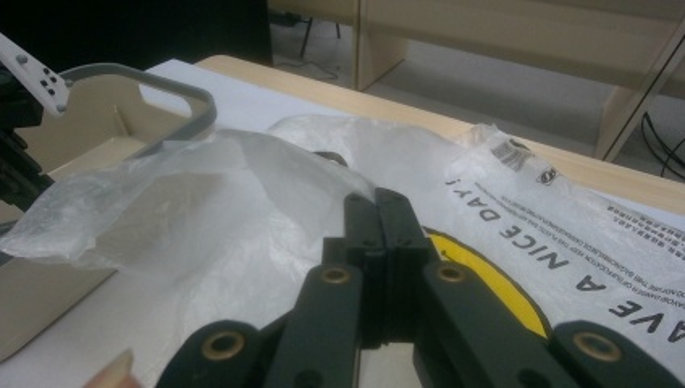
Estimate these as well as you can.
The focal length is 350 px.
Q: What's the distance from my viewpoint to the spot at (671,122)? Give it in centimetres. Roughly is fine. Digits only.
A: 169
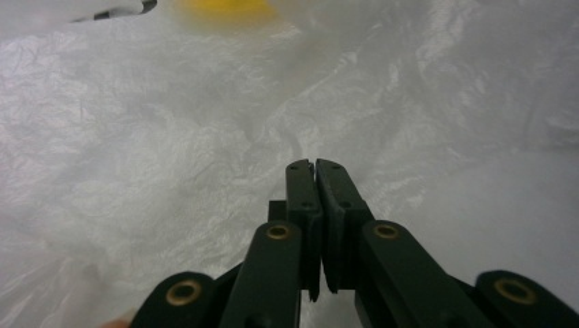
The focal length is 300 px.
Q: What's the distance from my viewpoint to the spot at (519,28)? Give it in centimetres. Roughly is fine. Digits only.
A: 16
